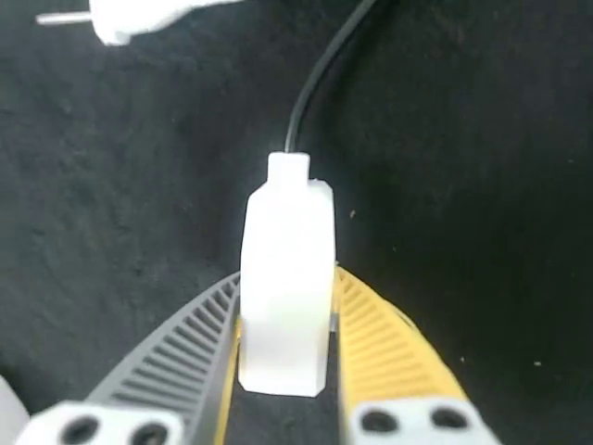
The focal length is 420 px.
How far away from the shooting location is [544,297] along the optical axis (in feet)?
0.390

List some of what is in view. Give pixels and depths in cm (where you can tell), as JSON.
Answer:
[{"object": "thin black cord", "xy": [310, 82]}, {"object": "black cloth", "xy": [482, 166], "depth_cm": 11.0}, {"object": "white plug", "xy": [285, 233], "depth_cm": 9.6}]

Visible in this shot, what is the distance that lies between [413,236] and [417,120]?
3.1cm

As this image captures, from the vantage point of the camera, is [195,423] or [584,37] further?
[584,37]

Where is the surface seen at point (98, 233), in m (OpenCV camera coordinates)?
(-0.054, 0.005, 0.121)

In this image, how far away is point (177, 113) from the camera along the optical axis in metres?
0.111

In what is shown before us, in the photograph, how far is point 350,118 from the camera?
109 millimetres

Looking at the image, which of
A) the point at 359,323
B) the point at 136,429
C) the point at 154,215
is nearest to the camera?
the point at 136,429

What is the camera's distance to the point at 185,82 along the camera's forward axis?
10.9 cm

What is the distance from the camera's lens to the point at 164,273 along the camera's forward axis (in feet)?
0.406

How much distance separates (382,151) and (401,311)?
0.153 ft

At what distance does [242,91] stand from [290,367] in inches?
2.77

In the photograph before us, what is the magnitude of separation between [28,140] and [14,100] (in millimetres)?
11

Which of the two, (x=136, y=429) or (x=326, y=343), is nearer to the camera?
(x=136, y=429)

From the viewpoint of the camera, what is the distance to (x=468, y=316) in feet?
0.400

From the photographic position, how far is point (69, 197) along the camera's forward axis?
0.119 m

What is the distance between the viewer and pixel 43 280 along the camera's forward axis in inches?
4.99

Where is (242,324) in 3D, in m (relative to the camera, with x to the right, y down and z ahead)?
(-0.011, 0.026, 0.103)
